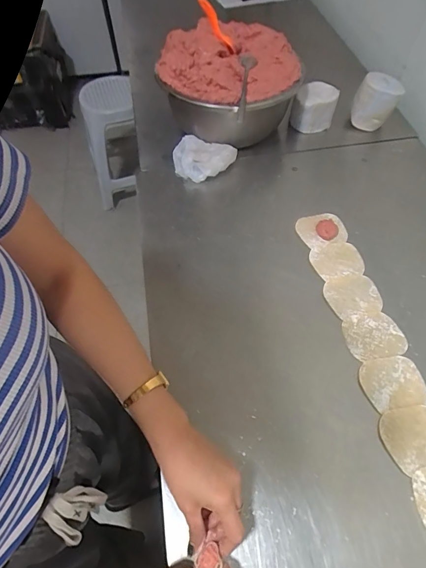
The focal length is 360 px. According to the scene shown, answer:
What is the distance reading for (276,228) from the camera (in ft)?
2.104

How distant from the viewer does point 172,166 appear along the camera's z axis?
0.748 m

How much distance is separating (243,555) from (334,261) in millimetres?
429

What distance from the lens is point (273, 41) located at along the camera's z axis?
28.80 inches

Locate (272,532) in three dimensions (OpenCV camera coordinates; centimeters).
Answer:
(6.7, 27.6, 39.9)

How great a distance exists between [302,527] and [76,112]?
2.377 m

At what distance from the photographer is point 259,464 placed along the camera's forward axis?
0.437 m

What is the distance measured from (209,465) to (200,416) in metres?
0.098

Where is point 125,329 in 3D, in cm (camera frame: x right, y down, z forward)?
(-9.6, 4.9, 39.4)

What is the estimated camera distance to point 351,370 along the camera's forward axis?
0.495 m

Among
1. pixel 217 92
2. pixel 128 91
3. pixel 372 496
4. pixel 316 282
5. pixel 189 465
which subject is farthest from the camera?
pixel 128 91

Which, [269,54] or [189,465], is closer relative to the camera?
[189,465]

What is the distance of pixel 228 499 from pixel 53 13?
2.721 m

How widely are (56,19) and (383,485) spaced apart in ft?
9.032

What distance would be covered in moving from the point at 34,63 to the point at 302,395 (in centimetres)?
218.7

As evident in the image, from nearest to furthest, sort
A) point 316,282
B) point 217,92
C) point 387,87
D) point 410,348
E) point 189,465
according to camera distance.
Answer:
point 189,465 < point 410,348 < point 316,282 < point 217,92 < point 387,87

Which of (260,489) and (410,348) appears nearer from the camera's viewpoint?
(260,489)

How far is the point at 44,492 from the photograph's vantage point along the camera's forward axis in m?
0.317

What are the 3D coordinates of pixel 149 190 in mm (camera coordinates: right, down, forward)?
(-122, -180, 690)

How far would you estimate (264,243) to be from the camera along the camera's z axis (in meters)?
0.631

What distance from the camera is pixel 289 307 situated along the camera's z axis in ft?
1.830

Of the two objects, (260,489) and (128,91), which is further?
(128,91)

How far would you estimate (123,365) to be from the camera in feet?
1.249
